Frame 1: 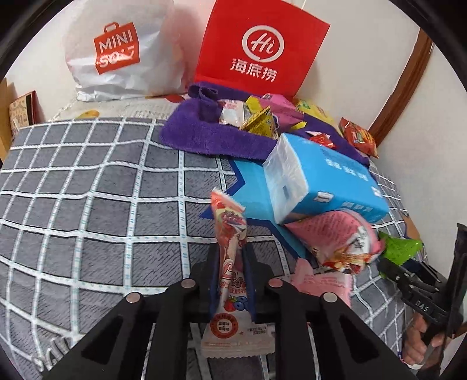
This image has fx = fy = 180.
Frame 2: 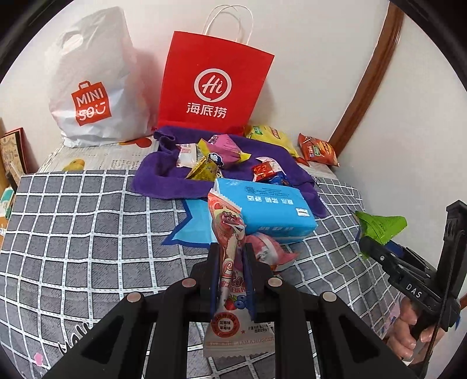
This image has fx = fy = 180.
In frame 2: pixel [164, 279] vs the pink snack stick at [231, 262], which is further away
pixel [164, 279]
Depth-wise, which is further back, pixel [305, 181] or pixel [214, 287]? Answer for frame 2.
pixel [305, 181]
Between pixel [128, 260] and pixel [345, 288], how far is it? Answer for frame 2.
34.2 cm
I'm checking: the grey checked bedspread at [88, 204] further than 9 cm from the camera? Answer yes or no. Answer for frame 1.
yes
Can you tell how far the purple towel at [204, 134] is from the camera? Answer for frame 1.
17.9 cm
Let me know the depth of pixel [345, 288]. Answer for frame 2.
24.2 cm
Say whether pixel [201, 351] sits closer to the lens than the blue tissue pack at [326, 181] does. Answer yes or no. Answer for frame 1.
yes
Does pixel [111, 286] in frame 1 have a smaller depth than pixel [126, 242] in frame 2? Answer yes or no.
yes
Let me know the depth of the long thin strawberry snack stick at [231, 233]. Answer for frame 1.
11.4 cm
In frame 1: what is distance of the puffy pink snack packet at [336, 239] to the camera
12.7 cm
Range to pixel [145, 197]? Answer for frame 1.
14.6 cm
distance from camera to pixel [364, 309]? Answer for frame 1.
12.2 cm
